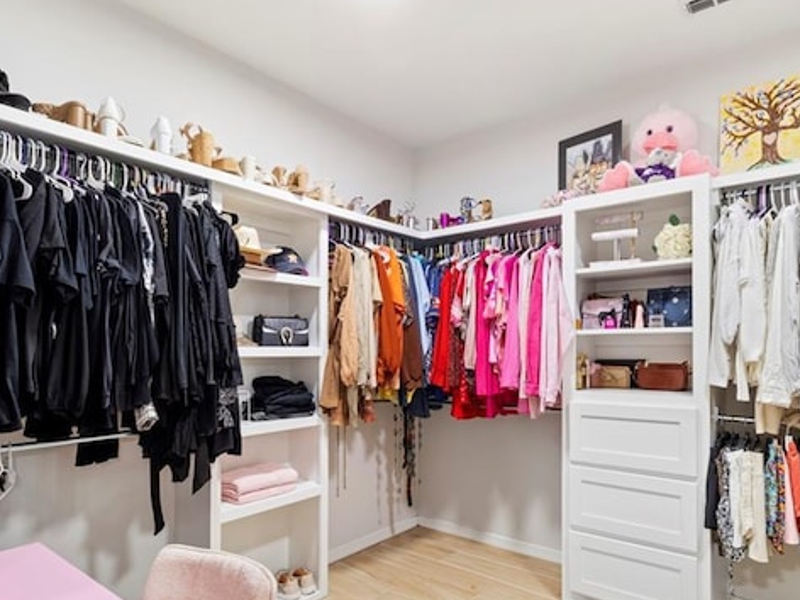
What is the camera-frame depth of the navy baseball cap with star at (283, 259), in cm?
245.7
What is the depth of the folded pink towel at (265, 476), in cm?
243.8
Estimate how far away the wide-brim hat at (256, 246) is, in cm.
223.0
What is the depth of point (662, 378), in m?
2.37
